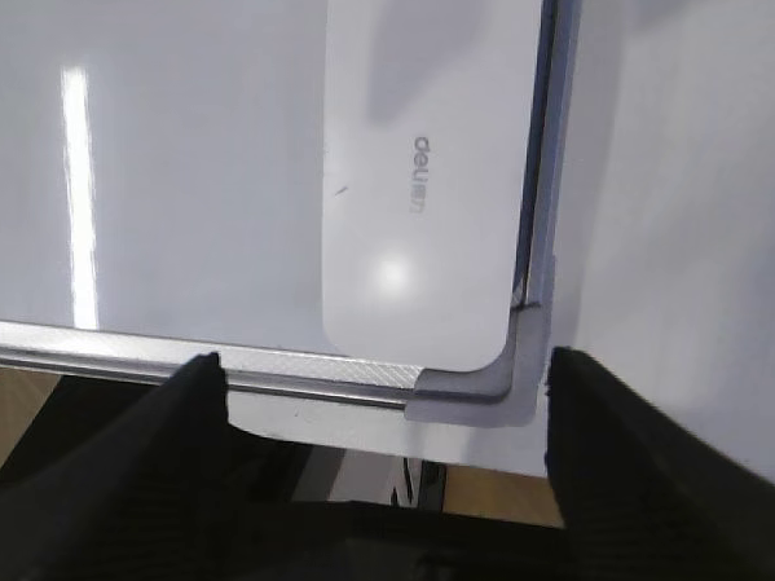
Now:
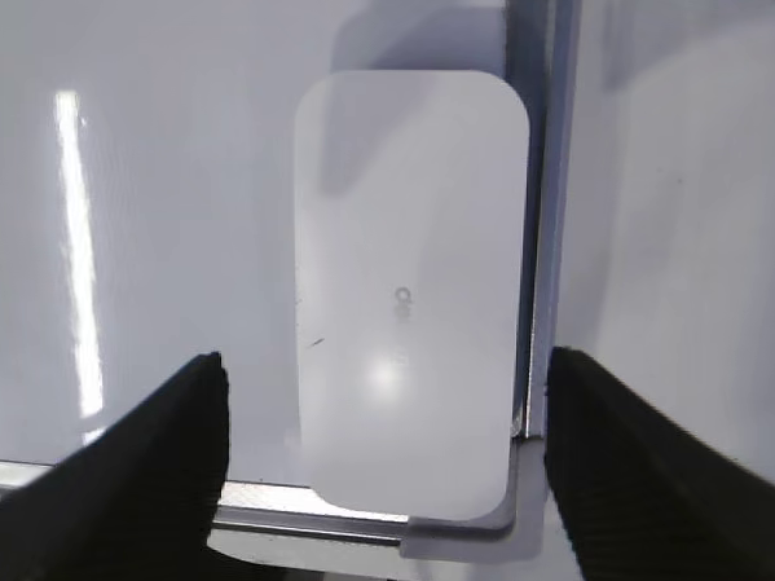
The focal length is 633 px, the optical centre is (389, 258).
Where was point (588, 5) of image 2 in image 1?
out of view
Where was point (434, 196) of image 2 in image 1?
[453, 54]
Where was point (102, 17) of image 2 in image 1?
out of view
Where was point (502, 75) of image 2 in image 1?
out of view
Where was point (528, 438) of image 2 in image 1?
[527, 305]
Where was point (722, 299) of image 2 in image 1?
[714, 183]
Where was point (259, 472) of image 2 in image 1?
[279, 340]
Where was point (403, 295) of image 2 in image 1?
[421, 144]
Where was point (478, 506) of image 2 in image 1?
[479, 359]
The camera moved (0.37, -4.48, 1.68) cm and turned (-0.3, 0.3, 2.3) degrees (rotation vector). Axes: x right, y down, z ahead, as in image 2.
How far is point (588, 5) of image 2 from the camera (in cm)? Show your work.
Match in image 1: out of view, so can't triangulate
Depth ≈ 18.7 cm
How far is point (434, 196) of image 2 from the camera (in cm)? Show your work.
Match in image 1: (453, 54)
Lens distortion: small
Without the rotation = (453, 54) rotated by (0.3, -0.3, -2.3) degrees = (441, 48)
Disparity in y = 48 − 196 = -148 px
Pixels from centre = 48 − 258 = -210 px
Depth = (focal length × move down − pixels from centre × move ahead) / disparity = (633 × (-4.48) − (-210) × 1.68) / (-148) = (-2835.84 − (-352.8)) / (-148) = -2483.04 / (-148) = 16.8 cm
